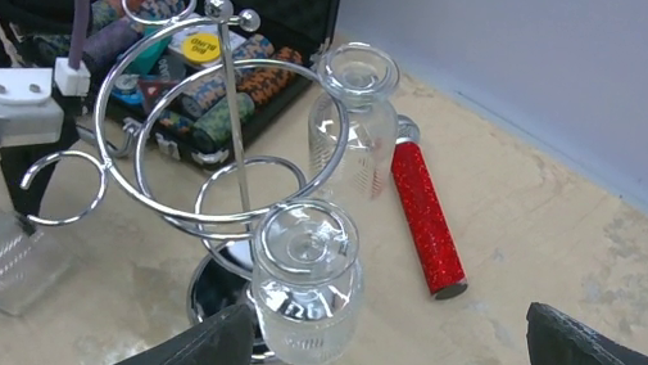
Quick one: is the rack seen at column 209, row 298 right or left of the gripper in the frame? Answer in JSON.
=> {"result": "left"}
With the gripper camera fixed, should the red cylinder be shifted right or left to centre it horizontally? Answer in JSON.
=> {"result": "left"}
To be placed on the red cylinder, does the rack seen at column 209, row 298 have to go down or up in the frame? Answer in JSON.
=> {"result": "up"}
